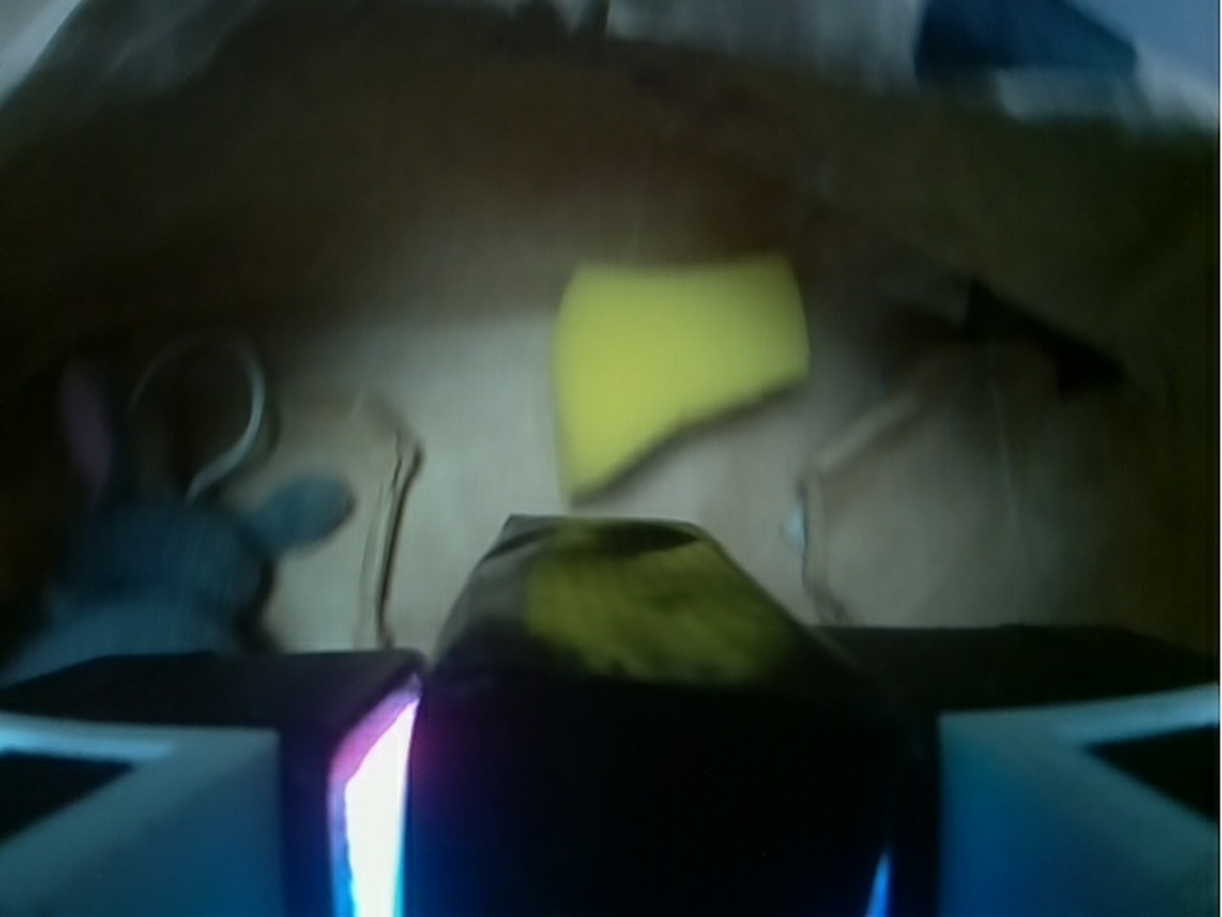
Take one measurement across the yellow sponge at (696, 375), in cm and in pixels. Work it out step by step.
Physical size: about 5.1 cm
Edges: (554, 384), (808, 368)
Apparent size = sqrt((808 - 554)^2 + (384 - 368)^2) = 255 px
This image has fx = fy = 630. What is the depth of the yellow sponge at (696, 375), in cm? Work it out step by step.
Depth = focal length * physical size / apparent size = 630 * 5.1 / 255 = 12.6 cm
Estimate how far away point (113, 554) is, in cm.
11.5
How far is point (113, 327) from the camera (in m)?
0.138
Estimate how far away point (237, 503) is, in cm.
14.1
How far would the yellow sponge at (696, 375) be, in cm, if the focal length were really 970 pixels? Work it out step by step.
Depth = focal length * physical size / apparent size = 970 * 5.1 / 255 = 19.4 cm
